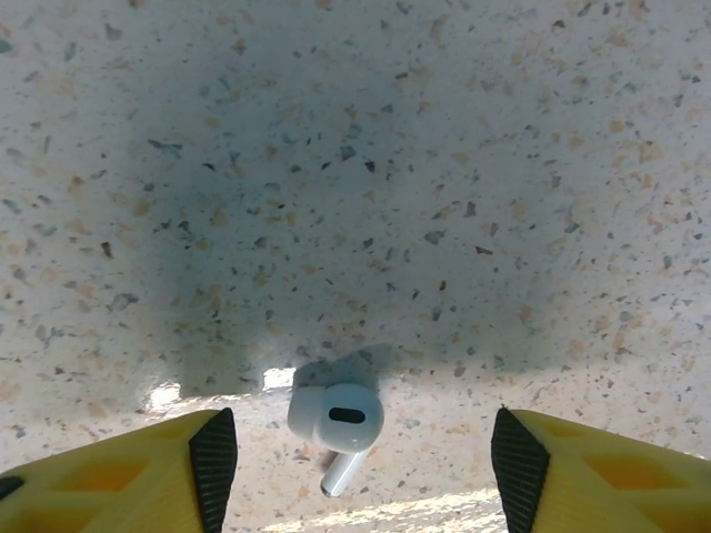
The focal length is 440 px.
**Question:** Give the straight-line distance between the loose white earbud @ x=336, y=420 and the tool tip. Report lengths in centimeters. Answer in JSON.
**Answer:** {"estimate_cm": 0.6}

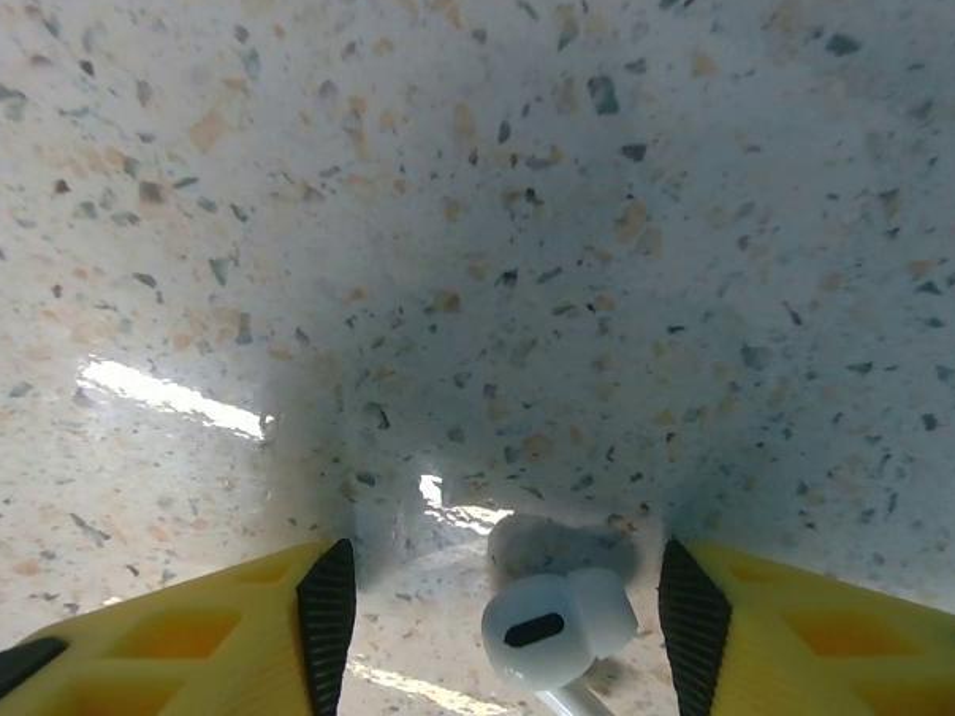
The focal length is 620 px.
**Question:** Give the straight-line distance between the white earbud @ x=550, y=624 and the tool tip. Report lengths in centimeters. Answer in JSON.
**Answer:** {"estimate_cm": 1.0}

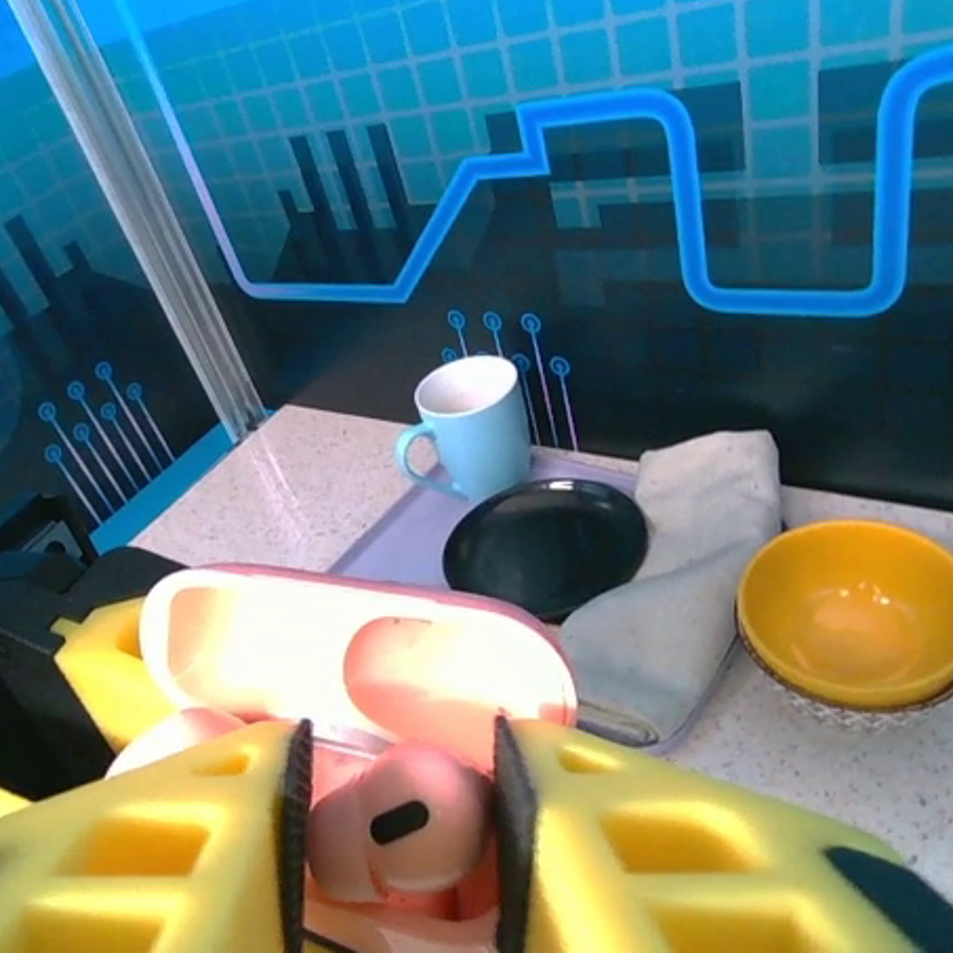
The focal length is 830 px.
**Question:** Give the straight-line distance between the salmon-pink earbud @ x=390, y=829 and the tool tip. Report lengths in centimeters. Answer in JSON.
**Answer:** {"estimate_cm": 0.8}

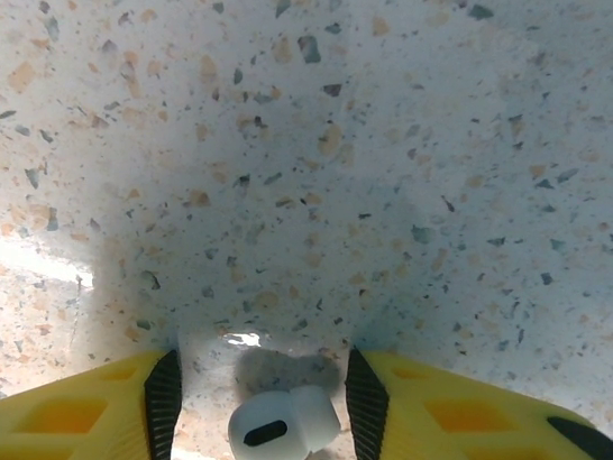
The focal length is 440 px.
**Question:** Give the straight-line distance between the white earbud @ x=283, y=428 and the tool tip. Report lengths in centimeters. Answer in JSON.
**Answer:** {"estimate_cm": 1.2}

